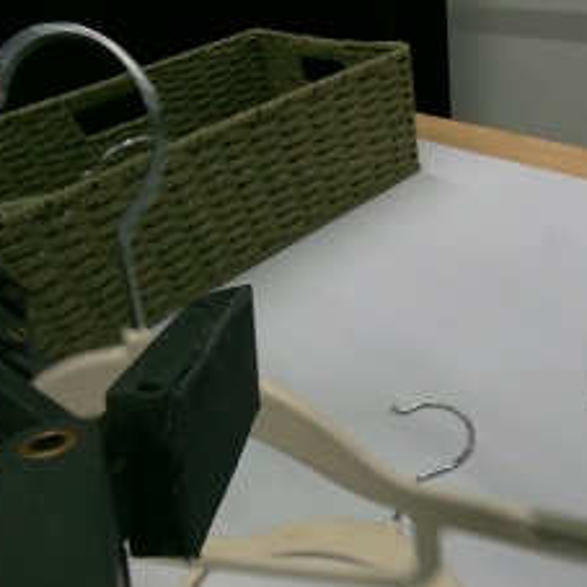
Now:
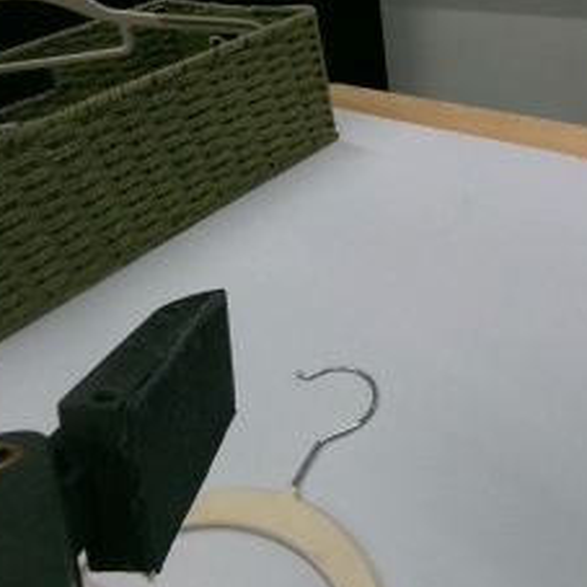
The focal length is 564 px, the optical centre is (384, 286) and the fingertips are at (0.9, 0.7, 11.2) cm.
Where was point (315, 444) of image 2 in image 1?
[414, 481]
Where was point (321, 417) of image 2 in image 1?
[420, 454]
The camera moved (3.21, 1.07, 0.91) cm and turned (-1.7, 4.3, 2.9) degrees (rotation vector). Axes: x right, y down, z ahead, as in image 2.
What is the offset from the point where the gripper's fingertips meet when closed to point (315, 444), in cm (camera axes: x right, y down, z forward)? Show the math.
Same point in image 1: (414, 481)
Lens distortion: small
Without the rotation = (414, 481) rotated by (1.7, -4.3, -2.9) degrees = (381, 461)
Disparity in x = 381 - 315 = 66 px
Pixels from centre = 381 - 384 = -3 px
Depth = (focal length × move right - pixels from centre × move ahead) / disparity = (564 × 3.21 - (-3) × 0.91) / 66 = (1810.44 - (-2.73)) / 66 = 1813.17 / 66 = 27.5 cm
Right of the camera = (x - centre x) × depth / focal length = (315 - 384) × 27.5 / 564 = -3.4 cm
Down from the camera = (y - centre y) × depth / focal length = (444 - 286) × 27.5 / 564 = 7.7 cm
From the fingertips = (right, down, depth) - fingertips = (-3.4, 7.7, 27.5) - (0.9, 0.7, 11.2) = (-4.3, 7.0, 16.3) cm
Would the fingertips close on that exact spot? no
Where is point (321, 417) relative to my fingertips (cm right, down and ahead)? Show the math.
Same point in image 1: (420, 454)
Lens distortion: small
Without the rotation = (420, 454) rotated by (1.7, -4.3, -2.9) degrees = (385, 435)
Disparity in x = 385 - 321 = 64 px
Pixels from centre = 385 - 384 = 1 px
Depth = (focal length × move right - pixels from centre × move ahead) / disparity = (564 × 3.21 - 1 × 0.91) / 64 = (1810.44 - 0.91) / 64 = 1809.53 / 64 = 28.3 cm
Right of the camera = (x - centre x) × depth / focal length = (321 - 384) × 28.3 / 564 = -3.2 cm
Down from the camera = (y - centre y) × depth / focal length = (417 - 286) × 28.3 / 564 = 6.6 cm
From the fingertips = (right, down, depth) - fingertips = (-3.2, 6.6, 28.3) - (0.9, 0.7, 11.2) = (-4.1, 5.9, 17.1) cm
Would the fingertips close on that exact spot? no
